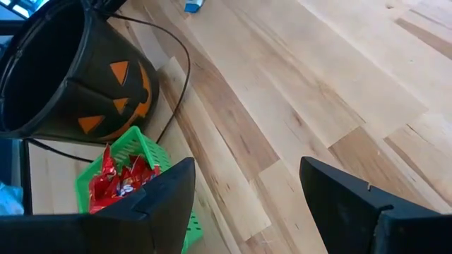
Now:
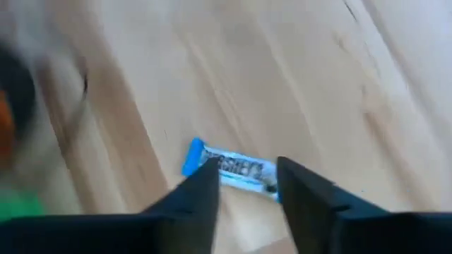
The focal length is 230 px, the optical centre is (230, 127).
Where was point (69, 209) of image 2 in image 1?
[181, 155]
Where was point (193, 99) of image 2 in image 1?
[256, 57]
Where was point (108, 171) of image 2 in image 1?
[205, 121]
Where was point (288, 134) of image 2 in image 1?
[332, 55]
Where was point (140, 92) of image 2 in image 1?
[220, 66]
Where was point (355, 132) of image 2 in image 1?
[388, 36]
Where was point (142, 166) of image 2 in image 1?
[228, 111]
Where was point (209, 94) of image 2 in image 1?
[267, 51]
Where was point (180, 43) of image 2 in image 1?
[241, 30]
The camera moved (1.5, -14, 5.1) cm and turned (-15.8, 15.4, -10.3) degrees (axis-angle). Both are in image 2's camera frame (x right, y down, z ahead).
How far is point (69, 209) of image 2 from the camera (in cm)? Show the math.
Match in image 1: (181, 155)
Lens distortion: small
Corrected for the turn = (181, 155) rotated by (15.8, -15.4, 10.3) degrees = (111, 74)
Disparity in y = 74 − 209 = -135 px
Pixels from centre = 74 − 127 = -53 px
Depth = (focal length × move down − pixels from centre × move ahead) / disparity = (230 × (-14) − (-53) × 5.1) / (-135) = (-3220 − (-270.3)) / (-135) = -2949.7 / (-135) = 21.8 cm
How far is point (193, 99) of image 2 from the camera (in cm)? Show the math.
Match in image 1: (256, 57)
Lens distortion: small
Corrected for the turn = (256, 57) rotated by (15.8, -15.4, 10.3) degrees = (213, -20)
Disparity in y = -20 − 99 = -119 px
Pixels from centre = -20 − 127 = -147 px
Depth = (focal length × move down − pixels from centre × move ahead) / disparity = (230 × (-14) − (-147) × 5.1) / (-119) = (-3220 − (-749.7)) / (-119) = -2470.3 / (-119) = 20.8 cm
